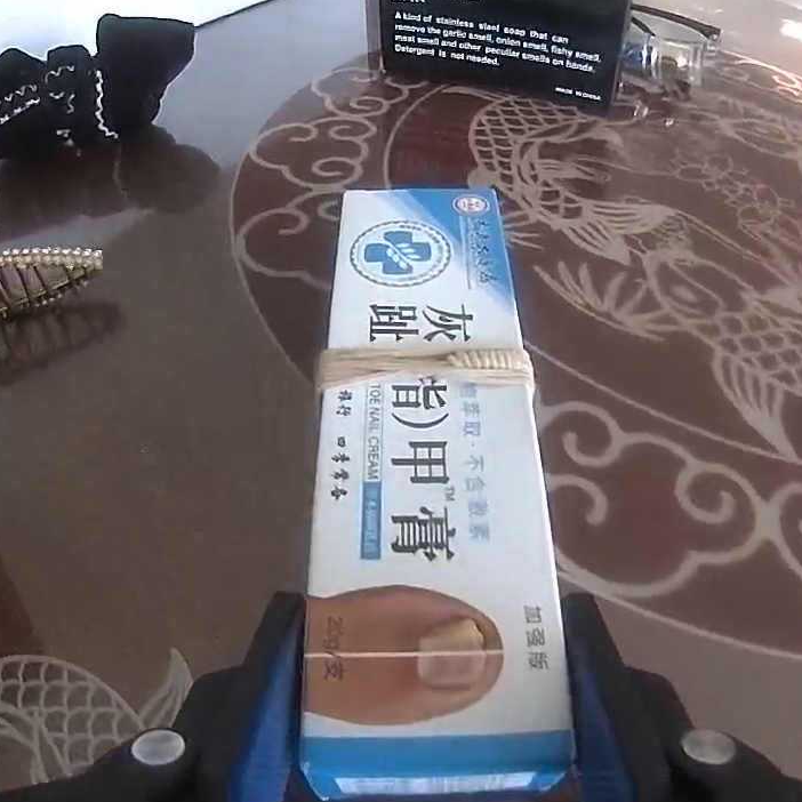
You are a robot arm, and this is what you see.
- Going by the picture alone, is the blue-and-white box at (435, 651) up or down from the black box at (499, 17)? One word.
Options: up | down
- down
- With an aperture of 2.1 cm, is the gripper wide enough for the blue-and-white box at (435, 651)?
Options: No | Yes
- No
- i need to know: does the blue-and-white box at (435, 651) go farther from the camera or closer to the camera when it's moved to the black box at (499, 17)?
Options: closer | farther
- farther
